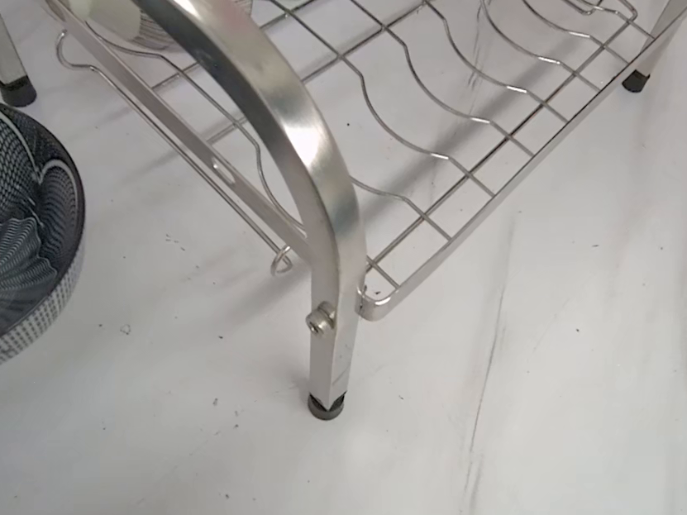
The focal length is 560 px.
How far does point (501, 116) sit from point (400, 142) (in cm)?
7.2

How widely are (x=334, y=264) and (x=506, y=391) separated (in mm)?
146

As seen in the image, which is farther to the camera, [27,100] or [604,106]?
[604,106]

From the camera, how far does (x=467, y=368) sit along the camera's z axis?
266 millimetres

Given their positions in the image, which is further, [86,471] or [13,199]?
[13,199]

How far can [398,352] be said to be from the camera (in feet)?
0.874

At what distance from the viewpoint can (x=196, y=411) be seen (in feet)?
0.795

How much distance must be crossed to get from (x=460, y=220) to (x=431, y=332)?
0.070 meters

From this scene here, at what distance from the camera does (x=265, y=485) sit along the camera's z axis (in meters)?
0.228

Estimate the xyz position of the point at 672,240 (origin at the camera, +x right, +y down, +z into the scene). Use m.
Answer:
(0.198, -0.009, 0.324)

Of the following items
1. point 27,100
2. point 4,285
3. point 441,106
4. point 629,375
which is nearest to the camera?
point 4,285

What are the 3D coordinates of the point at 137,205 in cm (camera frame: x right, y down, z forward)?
(-10.2, -2.2, 29.6)

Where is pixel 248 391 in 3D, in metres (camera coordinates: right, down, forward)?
(-0.042, 0.057, 0.249)

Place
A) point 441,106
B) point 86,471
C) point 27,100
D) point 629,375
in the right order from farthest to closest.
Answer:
point 441,106 → point 27,100 → point 629,375 → point 86,471

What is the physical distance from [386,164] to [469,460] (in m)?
0.163

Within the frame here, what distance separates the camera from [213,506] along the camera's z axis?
0.222 metres

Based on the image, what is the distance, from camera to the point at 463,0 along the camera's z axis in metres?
0.415

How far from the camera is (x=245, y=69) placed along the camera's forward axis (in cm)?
13.4

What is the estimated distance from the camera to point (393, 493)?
23.1cm

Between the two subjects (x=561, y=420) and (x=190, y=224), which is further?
(x=190, y=224)

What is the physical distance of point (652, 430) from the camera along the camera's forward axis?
0.847ft

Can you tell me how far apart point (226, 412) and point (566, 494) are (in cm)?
15.8

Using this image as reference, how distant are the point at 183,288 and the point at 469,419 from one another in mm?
148
